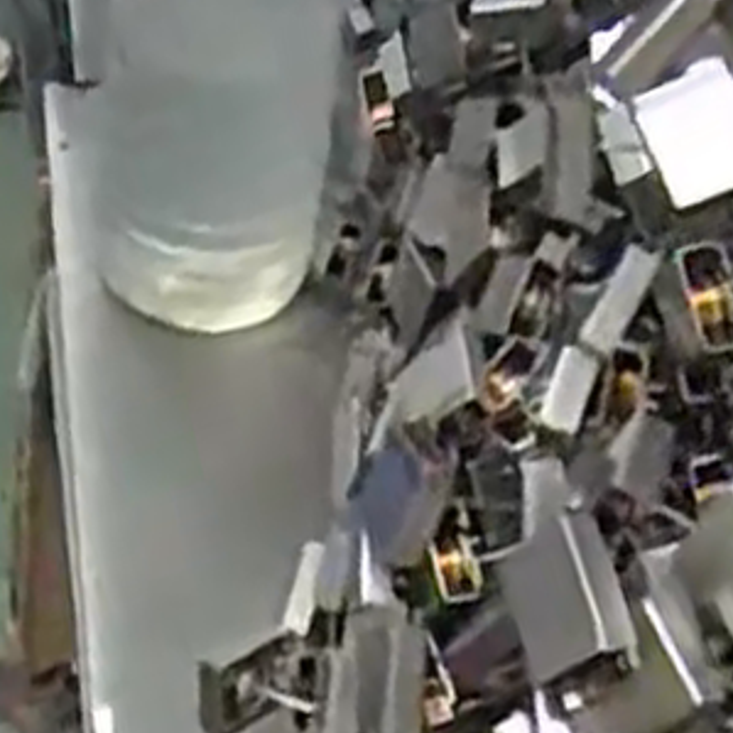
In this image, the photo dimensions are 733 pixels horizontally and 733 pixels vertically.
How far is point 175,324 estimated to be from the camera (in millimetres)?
736

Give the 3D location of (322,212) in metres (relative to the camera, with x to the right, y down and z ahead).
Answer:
(-0.019, -0.066, 0.712)

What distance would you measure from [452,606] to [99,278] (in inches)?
12.24

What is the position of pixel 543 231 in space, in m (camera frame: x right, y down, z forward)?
(0.058, -0.044, 0.554)

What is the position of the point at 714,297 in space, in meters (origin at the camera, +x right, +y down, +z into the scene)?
(0.088, -0.018, 0.434)

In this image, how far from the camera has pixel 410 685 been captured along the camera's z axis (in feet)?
1.540

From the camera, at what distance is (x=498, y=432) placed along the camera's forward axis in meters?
0.504

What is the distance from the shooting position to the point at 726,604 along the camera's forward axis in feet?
1.336

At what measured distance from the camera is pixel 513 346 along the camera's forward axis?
51.4 cm

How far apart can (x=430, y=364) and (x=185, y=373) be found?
239 millimetres

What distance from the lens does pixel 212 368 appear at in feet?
2.421

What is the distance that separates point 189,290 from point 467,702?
0.977 feet

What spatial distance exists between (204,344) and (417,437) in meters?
0.265

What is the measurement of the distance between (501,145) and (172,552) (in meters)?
0.201

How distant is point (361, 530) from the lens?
52.4 cm

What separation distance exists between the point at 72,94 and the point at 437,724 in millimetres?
468

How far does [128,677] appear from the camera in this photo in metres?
0.595

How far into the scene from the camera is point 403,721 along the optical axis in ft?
1.545
